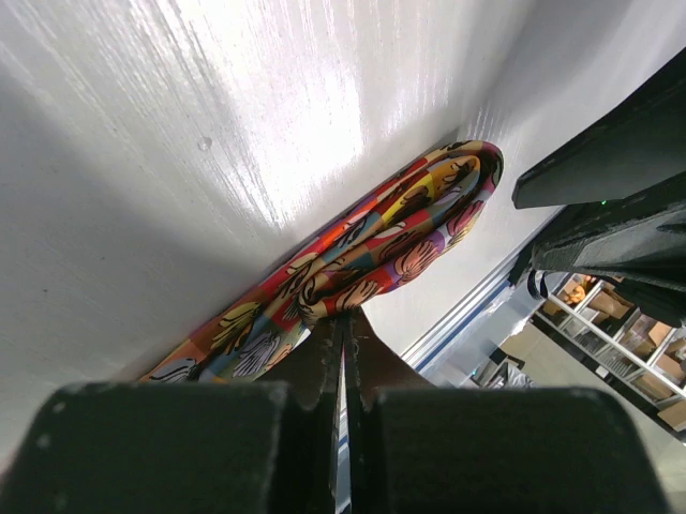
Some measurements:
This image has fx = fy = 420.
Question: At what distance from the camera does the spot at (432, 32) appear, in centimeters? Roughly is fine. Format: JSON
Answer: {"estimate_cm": 10}

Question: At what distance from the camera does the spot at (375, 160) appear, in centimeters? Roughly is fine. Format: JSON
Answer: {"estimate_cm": 12}

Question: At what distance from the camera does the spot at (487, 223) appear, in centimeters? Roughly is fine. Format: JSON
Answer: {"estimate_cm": 24}

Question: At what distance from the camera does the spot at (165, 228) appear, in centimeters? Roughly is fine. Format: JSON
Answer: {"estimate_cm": 8}

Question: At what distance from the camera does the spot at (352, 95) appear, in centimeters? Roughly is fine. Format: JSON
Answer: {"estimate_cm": 10}

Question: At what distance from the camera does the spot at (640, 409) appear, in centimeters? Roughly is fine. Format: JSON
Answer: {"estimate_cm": 341}

